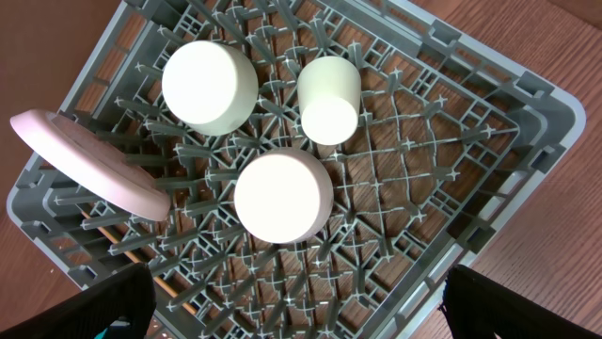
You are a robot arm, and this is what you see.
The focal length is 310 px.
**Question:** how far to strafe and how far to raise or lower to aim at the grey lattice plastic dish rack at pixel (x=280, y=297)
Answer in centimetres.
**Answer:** Left 2.5cm, down 25.8cm.

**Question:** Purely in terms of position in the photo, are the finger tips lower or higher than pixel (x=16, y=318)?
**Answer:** Higher.

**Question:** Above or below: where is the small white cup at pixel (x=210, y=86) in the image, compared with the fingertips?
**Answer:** Above.

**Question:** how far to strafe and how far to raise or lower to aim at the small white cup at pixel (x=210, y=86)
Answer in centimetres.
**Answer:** Left 10.5cm, up 1.1cm.

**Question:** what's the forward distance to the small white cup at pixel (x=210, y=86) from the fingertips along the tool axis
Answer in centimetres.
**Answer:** 29.0cm.

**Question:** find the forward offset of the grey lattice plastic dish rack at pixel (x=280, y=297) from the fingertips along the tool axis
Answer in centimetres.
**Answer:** 23.0cm.

